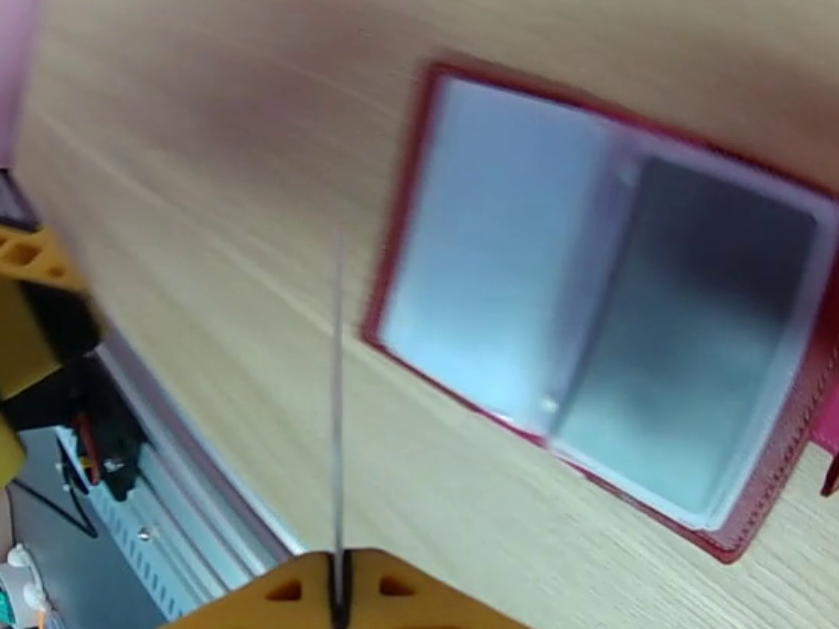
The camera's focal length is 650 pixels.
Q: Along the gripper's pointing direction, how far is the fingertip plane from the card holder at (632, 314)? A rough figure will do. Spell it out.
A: three inches
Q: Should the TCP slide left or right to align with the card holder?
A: right
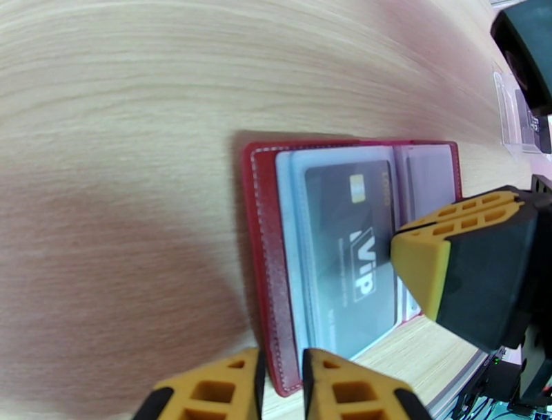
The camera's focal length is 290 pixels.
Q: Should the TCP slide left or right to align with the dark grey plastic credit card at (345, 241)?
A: right
